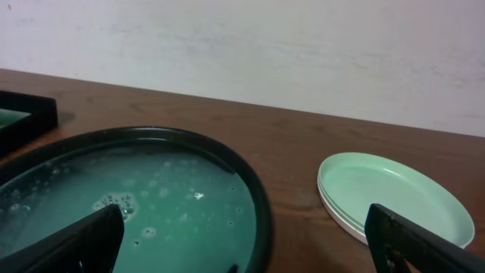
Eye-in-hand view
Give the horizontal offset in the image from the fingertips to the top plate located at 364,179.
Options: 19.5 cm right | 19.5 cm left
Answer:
19.5 cm right
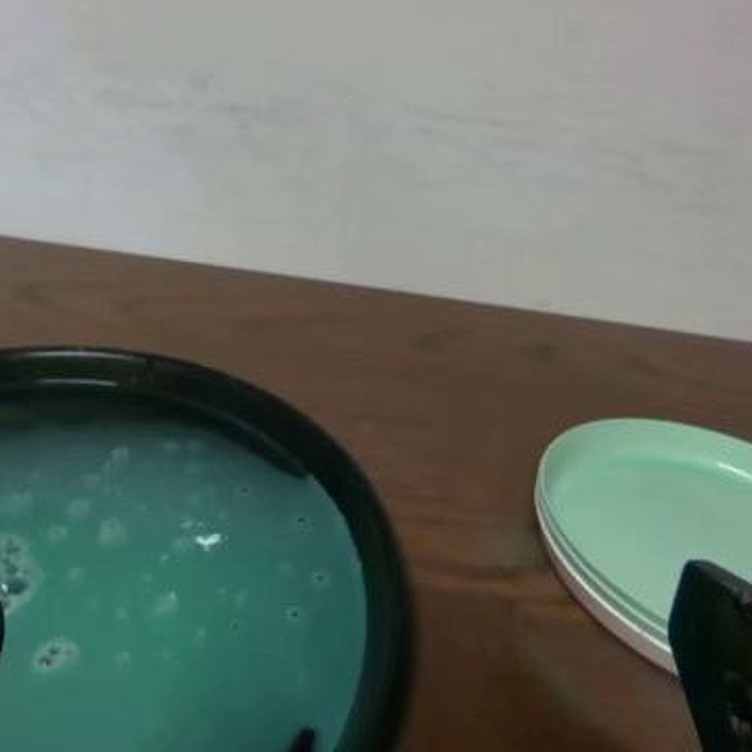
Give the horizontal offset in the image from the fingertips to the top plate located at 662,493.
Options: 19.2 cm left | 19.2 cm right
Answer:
19.2 cm right
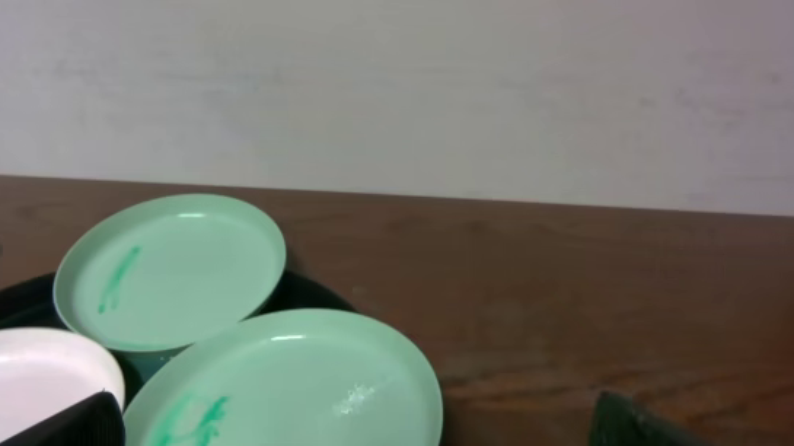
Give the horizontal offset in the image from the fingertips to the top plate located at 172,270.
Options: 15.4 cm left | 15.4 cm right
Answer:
15.4 cm left
